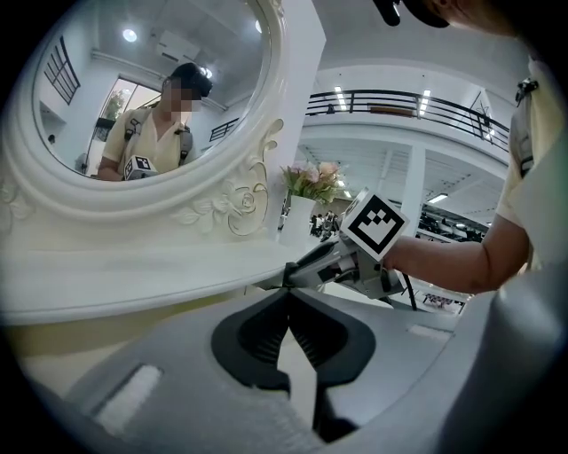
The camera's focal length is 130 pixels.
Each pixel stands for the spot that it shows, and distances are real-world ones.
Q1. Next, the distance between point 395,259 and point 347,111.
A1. 3157 mm

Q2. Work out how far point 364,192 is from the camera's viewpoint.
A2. 158 mm

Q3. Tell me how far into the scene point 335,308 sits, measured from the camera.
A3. 72 mm

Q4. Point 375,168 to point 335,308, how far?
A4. 3784 mm

